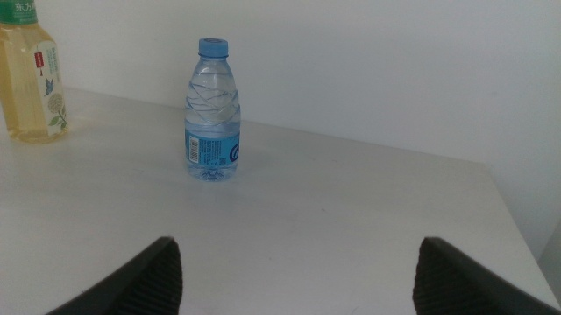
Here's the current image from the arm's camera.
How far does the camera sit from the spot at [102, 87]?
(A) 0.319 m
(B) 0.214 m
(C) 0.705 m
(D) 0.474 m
C
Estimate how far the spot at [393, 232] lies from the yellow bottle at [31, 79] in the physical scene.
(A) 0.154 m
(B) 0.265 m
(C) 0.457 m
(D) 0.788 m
C
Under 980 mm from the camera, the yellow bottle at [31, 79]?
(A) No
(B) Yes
B
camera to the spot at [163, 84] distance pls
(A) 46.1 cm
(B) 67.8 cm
B
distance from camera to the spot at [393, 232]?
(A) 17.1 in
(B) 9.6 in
A
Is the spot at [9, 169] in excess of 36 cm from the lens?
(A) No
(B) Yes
B
